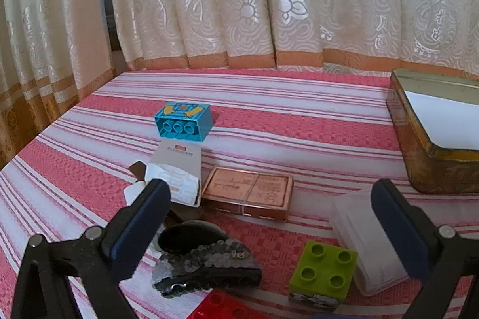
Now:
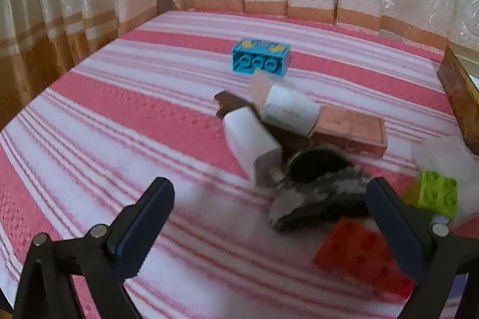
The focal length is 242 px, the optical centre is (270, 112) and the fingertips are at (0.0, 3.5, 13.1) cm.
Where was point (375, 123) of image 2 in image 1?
[279, 182]
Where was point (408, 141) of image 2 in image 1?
[327, 195]
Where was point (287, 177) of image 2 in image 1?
[161, 248]
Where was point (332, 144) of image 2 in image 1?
[227, 210]
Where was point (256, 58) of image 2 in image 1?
[176, 123]
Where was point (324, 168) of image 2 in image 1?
[198, 241]
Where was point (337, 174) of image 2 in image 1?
[209, 247]
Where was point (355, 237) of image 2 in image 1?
[221, 309]
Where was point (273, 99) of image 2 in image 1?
[151, 175]
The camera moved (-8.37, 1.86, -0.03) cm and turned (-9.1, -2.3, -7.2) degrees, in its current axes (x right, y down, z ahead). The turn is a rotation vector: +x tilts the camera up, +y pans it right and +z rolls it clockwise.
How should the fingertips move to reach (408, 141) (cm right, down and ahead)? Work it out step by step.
In image 1: (327, 195)
Lens distortion: too large to triangulate
Depth by eye ≈ 20.8 cm
Right of the camera ≈ 13.5 cm
Down from the camera ≈ 2.8 cm
From the fingertips = (right, down, depth) − fingertips = (13.5, 2.8, 20.8) − (0.0, 3.5, 13.1) = (13.5, -0.7, 7.7) cm
Is that point where the fingertips would close? no
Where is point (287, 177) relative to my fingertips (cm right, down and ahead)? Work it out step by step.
In image 1: (161, 248)
Lens distortion: too large to triangulate
Depth by eye ≈ 14.3 cm
Right of the camera ≈ 1.1 cm
Down from the camera ≈ 4.0 cm
From the fingertips = (right, down, depth) − fingertips = (1.1, 4.0, 14.3) − (0.0, 3.5, 13.1) = (1.1, 0.5, 1.2) cm
Is that point where the fingertips would close? maybe
